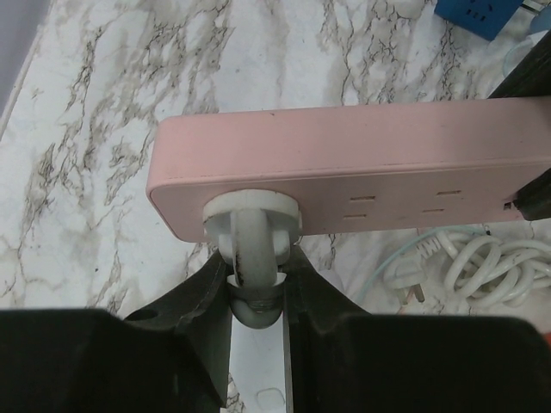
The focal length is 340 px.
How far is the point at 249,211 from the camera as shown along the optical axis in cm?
9.6

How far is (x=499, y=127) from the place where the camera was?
0.10 m

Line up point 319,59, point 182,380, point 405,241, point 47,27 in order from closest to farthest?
point 182,380
point 405,241
point 319,59
point 47,27

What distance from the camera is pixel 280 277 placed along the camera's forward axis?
10.6 centimetres

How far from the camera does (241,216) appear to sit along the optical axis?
0.10 meters

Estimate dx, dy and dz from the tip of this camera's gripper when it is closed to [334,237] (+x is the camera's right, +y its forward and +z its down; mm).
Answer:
(59, 165, 6)

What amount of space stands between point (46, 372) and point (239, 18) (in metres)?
0.38

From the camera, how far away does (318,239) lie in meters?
0.32

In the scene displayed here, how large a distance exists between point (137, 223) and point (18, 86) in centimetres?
23.1

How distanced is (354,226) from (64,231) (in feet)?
1.20

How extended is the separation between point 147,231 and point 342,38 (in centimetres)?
27.6

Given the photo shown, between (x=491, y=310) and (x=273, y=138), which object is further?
(x=491, y=310)

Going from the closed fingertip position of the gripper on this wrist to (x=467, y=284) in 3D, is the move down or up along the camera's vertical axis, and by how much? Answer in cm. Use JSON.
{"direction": "down", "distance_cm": 3.6}

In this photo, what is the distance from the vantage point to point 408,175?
0.313ft

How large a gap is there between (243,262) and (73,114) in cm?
37.8

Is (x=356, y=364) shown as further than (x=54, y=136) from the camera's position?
No

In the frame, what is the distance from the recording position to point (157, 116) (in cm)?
35.8

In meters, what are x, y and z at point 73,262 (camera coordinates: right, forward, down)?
(-0.224, 0.367, 0.057)

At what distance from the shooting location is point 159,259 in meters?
0.35

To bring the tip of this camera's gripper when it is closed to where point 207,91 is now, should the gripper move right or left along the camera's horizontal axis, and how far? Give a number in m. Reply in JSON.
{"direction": "left", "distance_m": 0.066}

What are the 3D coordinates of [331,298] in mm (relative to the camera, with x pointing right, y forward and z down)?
(14, 86, 22)

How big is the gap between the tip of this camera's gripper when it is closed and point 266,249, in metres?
0.05

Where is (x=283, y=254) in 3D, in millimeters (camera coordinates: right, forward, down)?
(2, 107, 14)

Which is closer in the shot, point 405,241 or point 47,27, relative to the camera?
point 405,241

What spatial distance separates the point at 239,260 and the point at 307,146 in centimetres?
3.8

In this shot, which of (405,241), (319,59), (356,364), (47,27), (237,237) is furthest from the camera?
(47,27)

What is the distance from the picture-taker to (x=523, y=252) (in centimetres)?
24.6
